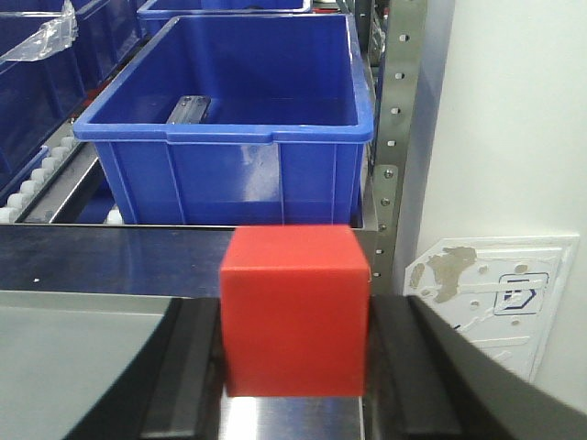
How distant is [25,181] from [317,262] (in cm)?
79.3

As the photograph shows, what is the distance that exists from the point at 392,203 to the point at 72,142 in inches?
22.81

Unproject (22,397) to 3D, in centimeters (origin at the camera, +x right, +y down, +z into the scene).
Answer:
(-21.9, 15.6, 36.7)

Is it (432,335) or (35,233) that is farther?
(35,233)

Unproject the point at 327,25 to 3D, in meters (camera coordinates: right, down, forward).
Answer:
(0.066, -0.346, 0.871)

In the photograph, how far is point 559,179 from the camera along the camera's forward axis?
78.2 cm

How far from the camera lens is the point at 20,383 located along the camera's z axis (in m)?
0.378

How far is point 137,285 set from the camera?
49.3 centimetres

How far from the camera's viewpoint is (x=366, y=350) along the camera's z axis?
0.345ft

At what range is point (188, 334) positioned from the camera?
96 millimetres

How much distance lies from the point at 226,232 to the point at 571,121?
582 mm

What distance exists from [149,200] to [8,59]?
1.190 feet

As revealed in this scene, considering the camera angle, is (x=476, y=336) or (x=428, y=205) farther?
(x=476, y=336)

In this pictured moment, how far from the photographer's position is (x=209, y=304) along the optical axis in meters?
0.107

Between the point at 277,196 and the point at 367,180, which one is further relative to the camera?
the point at 367,180

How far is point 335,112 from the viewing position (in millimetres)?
902

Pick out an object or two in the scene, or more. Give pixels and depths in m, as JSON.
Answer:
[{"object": "red block", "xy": [295, 306], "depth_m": 0.099}]

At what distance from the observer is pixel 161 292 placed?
1.582ft
